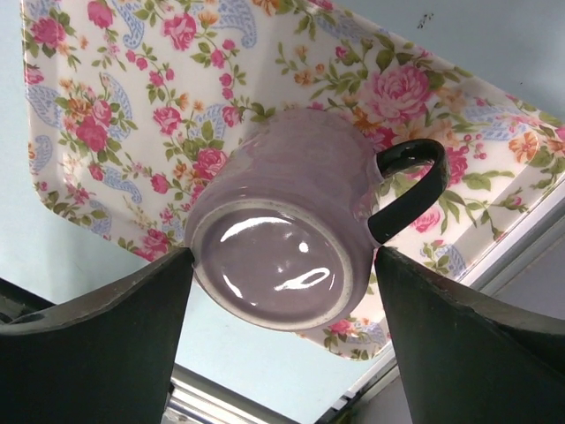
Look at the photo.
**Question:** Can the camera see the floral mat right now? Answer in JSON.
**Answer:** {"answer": true}

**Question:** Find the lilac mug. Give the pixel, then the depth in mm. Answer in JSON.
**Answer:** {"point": [282, 238], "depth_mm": 132}

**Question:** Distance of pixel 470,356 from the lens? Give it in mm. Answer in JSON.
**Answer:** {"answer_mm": 74}

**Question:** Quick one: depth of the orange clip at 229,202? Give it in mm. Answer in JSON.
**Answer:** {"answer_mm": null}

